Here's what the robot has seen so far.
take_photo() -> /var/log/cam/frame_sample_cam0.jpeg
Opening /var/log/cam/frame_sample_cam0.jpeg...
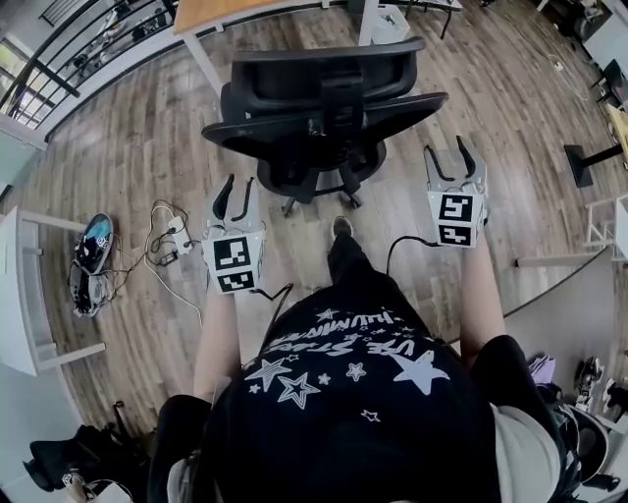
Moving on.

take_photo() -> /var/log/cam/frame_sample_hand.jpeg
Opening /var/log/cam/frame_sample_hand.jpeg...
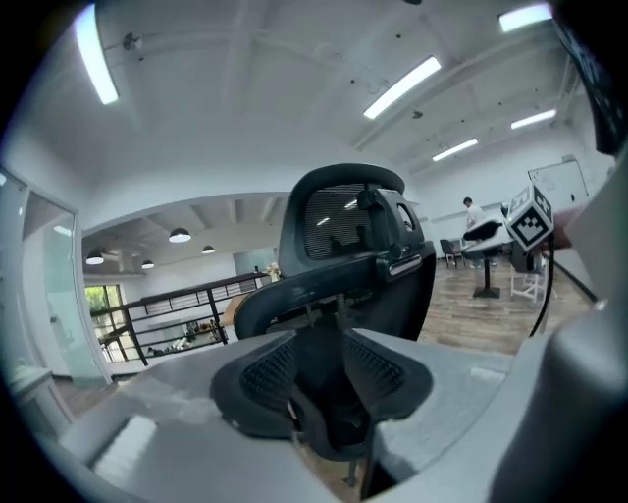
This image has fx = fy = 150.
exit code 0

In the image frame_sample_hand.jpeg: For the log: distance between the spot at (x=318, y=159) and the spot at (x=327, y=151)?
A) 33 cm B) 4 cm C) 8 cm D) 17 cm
A
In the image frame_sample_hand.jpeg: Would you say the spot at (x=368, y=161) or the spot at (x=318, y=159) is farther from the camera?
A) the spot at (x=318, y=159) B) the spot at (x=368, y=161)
B
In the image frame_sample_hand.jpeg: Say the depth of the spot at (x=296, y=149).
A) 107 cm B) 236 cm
B
